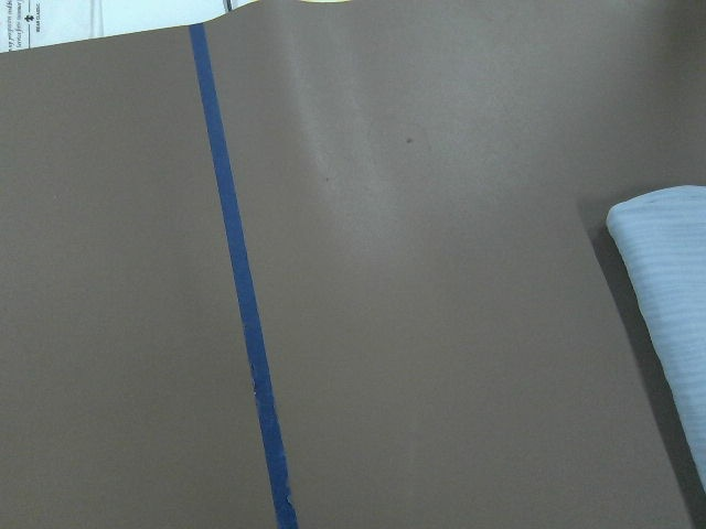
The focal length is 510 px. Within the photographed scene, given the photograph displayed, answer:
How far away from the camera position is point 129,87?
33.4 centimetres

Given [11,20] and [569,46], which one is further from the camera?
[11,20]

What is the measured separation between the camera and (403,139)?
335mm

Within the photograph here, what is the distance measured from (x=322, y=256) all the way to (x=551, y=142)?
0.562 feet

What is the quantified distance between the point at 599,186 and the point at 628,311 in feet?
0.27

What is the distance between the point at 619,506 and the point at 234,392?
0.22 m

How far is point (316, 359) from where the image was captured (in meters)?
0.29

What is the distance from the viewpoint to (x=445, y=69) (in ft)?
1.16

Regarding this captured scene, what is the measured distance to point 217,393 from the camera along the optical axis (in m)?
0.28

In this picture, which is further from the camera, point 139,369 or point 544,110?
point 544,110

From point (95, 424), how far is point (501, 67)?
33.9 cm

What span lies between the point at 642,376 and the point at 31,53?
0.43m

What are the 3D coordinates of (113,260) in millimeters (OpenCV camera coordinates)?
(-141, -4, 300)

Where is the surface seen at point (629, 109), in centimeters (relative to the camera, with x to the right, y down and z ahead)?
(19.0, -10.9, 35.3)

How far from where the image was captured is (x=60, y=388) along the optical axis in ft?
0.91

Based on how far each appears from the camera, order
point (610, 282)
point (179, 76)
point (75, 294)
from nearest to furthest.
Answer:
point (75, 294)
point (610, 282)
point (179, 76)

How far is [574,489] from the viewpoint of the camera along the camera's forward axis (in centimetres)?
27.9

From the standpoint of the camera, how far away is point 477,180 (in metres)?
0.33

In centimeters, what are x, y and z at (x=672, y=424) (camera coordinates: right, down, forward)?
(18.3, 9.0, 29.3)

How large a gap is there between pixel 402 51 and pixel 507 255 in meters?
0.16

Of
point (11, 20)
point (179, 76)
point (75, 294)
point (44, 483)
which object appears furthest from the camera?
point (11, 20)

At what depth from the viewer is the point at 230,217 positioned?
1.024 feet

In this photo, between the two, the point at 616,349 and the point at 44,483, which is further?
the point at 616,349
